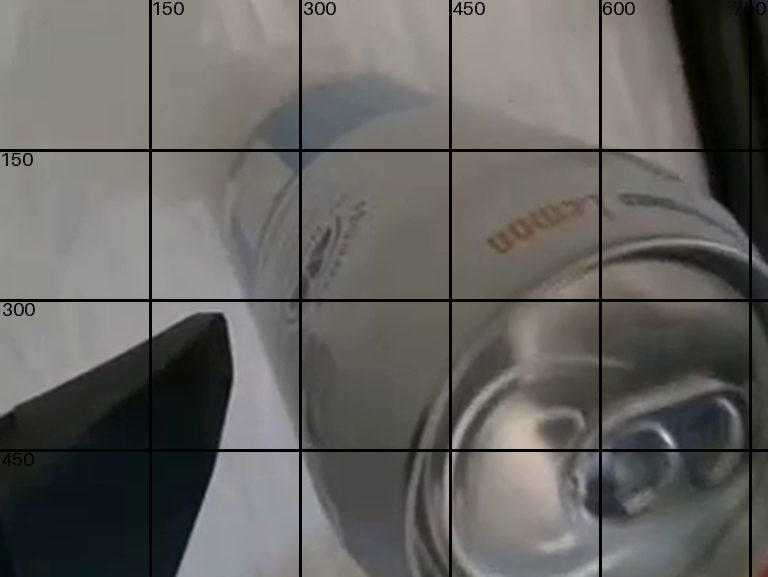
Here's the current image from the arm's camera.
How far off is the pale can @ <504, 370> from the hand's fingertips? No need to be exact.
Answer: About 29 millimetres.
